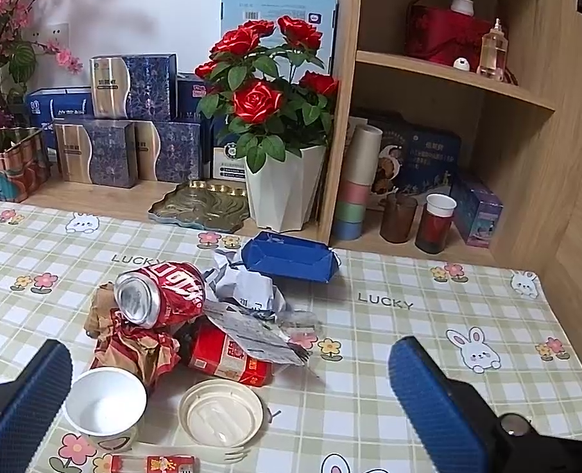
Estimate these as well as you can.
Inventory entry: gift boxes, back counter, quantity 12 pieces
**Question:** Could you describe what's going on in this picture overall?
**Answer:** A pile of used packaging, including a red drink can, crumpled paper and small containers, sits on a checked tablecloth printed with rabbits and flowers. Behind it are a pot of red roses, several boxes and a wooden shelf unit. Dark gripper fingers reach in from the left and right edges.

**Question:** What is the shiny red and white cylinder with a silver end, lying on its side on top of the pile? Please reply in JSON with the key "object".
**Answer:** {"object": "drink can"}

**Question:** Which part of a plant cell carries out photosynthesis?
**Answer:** The chloroplast

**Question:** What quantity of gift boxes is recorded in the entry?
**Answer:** The entry records 12 pieces.

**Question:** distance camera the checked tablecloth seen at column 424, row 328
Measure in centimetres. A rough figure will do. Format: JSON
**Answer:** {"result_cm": 57}

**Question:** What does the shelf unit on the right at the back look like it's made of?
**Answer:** It seems to be made of wood or a wood-look board.

